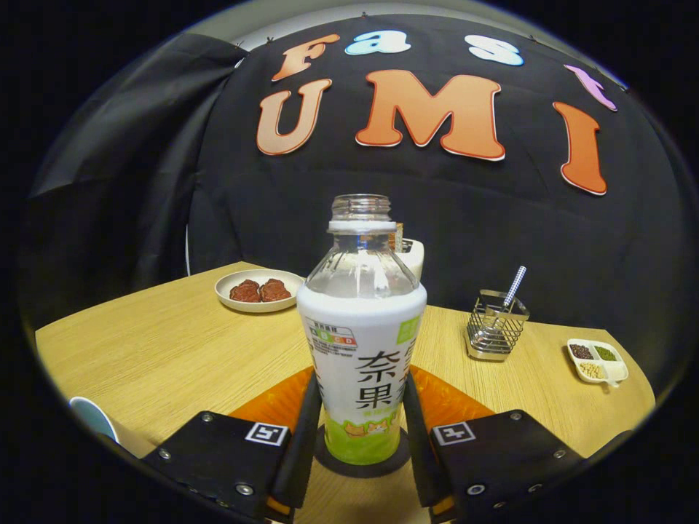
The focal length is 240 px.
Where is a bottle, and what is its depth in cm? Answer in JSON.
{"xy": [362, 342], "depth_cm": 8.3}
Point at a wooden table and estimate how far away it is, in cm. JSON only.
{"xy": [183, 349], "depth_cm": 24.4}
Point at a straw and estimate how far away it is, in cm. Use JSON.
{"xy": [516, 284], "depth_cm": 30.0}
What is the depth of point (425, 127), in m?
0.397
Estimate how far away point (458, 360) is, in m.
0.283
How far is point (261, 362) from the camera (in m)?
0.259
